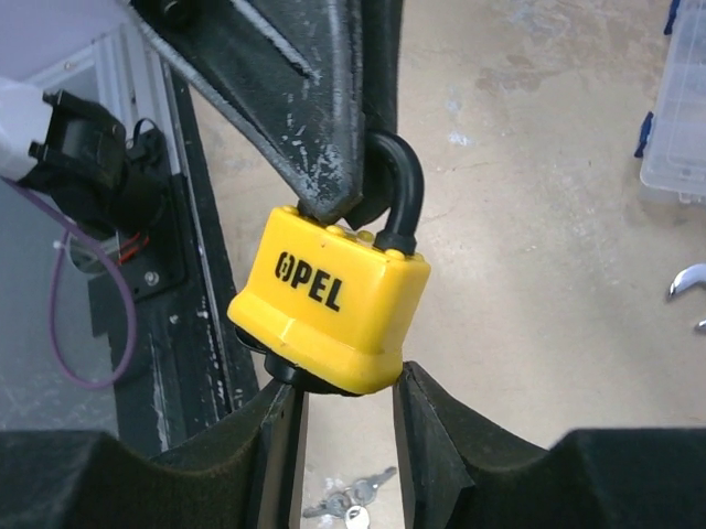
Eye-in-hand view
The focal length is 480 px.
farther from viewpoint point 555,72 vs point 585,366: point 555,72
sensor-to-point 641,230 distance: 37.2 centimeters
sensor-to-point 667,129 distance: 35.1 centimeters
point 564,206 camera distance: 39.7 centimeters
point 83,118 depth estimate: 39.8 centimeters
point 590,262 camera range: 37.6 centimeters
